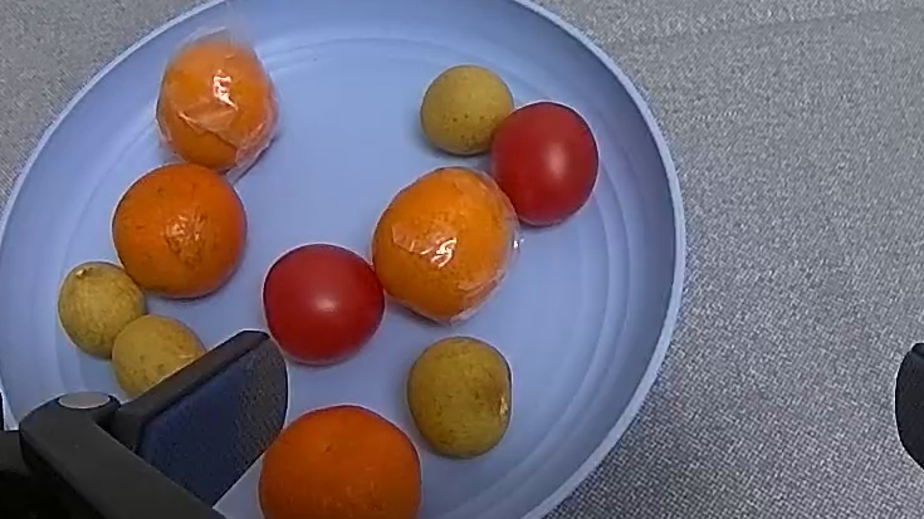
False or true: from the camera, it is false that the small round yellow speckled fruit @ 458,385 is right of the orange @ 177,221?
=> false
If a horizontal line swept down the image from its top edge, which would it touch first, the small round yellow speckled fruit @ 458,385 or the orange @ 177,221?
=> the orange
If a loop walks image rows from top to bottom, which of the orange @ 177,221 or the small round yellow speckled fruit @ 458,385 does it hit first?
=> the orange
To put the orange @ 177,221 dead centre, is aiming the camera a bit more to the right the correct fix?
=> no
